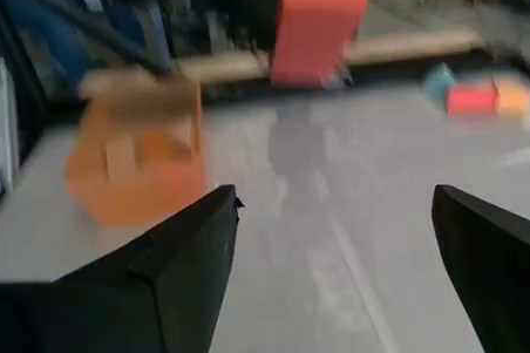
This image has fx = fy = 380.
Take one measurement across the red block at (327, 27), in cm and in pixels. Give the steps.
Actual size ≈ 2.9 cm
Opposite edges: (279, 21), (355, 31)
Size in pixels = √((355 − 279)² + (31 − 21)²) = 77 px
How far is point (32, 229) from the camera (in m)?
0.379
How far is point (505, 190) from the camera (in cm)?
39.4
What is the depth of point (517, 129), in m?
0.487
